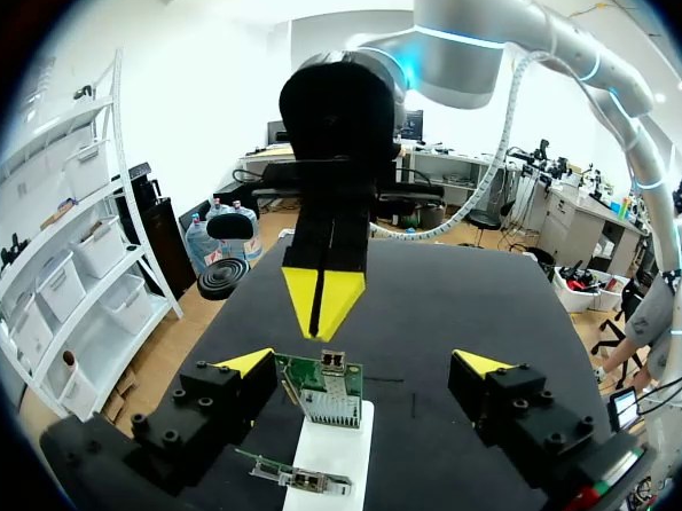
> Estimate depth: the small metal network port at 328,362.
Depth: 15.0 cm.
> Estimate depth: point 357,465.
Depth: 18.3 cm.
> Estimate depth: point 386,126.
Depth: 12.3 cm.
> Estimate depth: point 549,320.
Depth: 31.6 cm.
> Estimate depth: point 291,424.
Depth: 23.1 cm.
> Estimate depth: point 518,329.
Depth: 31.7 cm.
